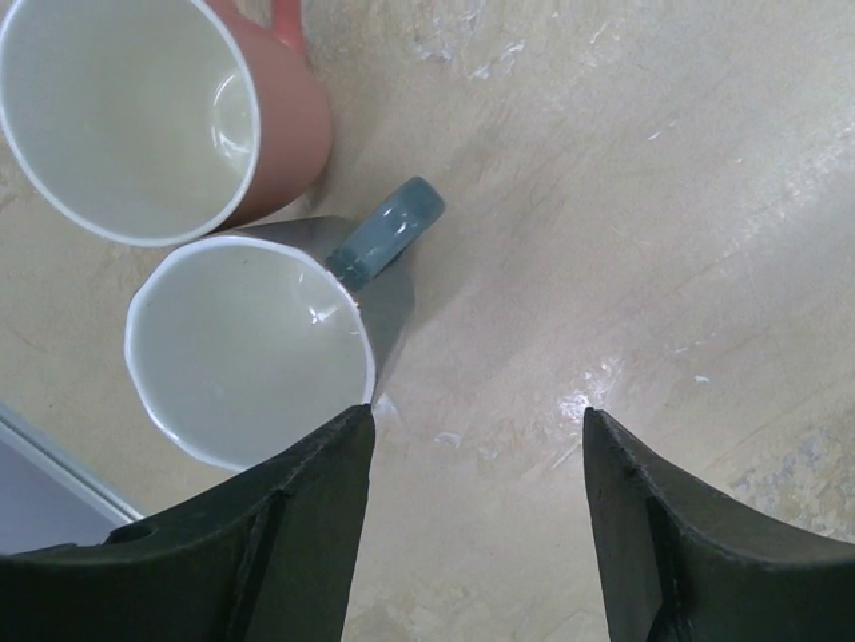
<question>Find the left/right offset of the mug at (163, 110) relative to the tips of the gripper.</question>
<answer>0.127 meters to the left</answer>
<question>How far ahead of the fingertips, along the approach axis, is the mug at (163, 110)?</question>
<answer>0.131 meters</answer>
